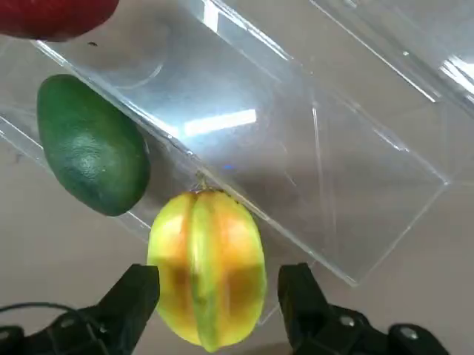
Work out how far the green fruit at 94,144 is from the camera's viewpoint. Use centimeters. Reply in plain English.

Seen from the camera, the green fruit at 94,144 lies at a depth of 16.2 cm.

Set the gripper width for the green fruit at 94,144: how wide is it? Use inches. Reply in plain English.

A gripper closing on the green fruit at 94,144 needs an opening of about 2.2 in.

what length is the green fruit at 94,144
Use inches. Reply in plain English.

The estimate for the length of the green fruit at 94,144 is 3.2 in.

